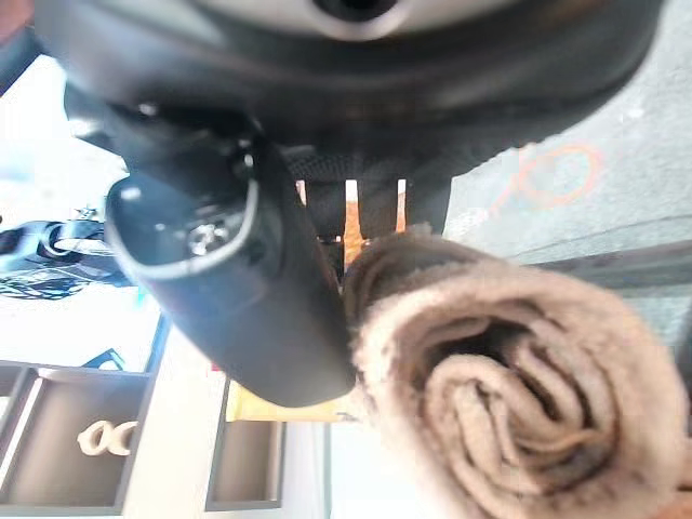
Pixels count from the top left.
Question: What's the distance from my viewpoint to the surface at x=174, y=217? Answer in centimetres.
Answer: Roughly 5.5 centimetres

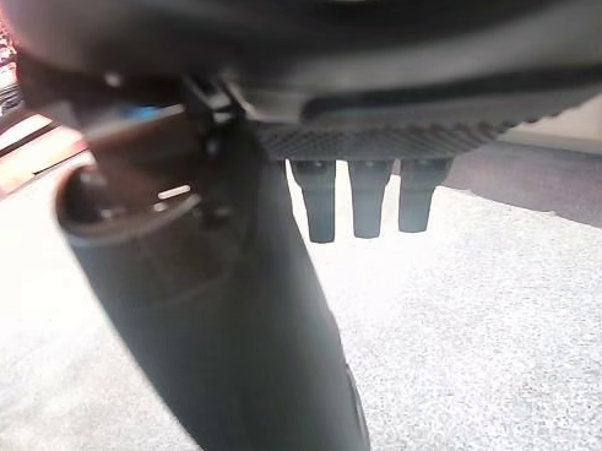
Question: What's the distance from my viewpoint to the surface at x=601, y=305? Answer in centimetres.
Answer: Roughly 44.7 centimetres

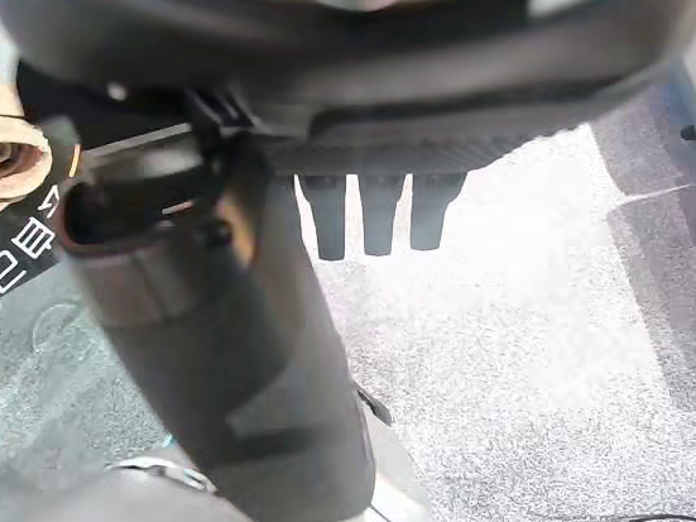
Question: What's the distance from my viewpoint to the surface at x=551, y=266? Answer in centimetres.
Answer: Roughly 59.7 centimetres

